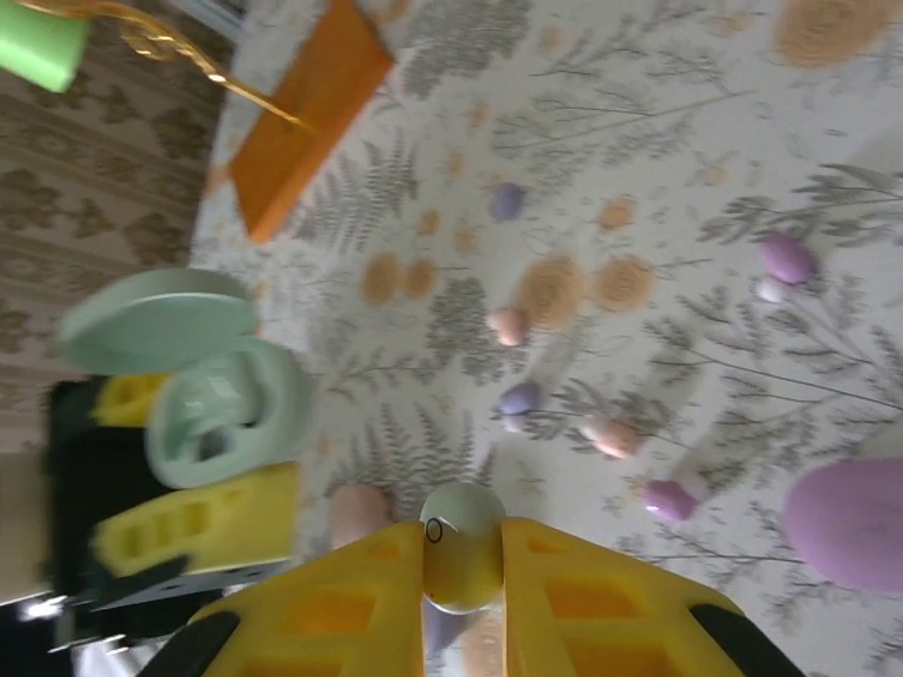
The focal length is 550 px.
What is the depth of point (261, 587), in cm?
7.0
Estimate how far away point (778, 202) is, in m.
0.23
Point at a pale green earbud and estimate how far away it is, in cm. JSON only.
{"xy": [462, 543], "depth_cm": 8.8}
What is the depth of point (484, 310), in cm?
33.2
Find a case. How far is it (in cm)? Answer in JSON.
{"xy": [226, 412], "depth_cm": 15.6}
